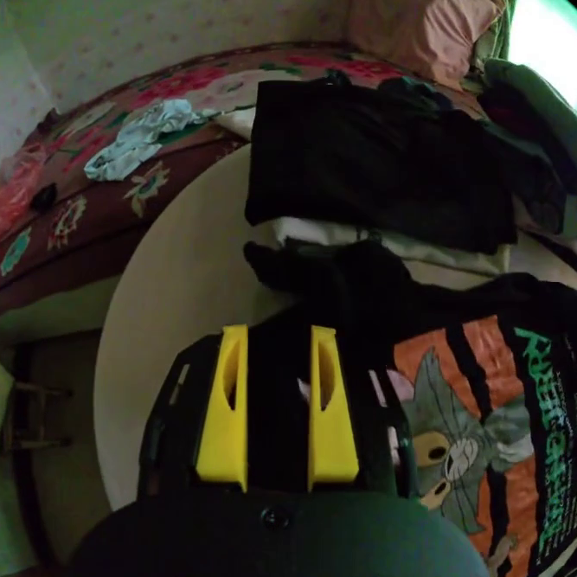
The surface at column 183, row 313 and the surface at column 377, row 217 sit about 227 mm from each other.
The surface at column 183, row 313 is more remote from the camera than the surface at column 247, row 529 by 214 mm.
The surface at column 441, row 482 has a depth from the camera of 155 mm.
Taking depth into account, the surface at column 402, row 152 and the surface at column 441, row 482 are 354 mm apart.
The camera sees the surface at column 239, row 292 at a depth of 257 mm.
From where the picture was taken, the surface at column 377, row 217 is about 240 mm away.
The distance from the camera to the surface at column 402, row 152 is 252 mm.
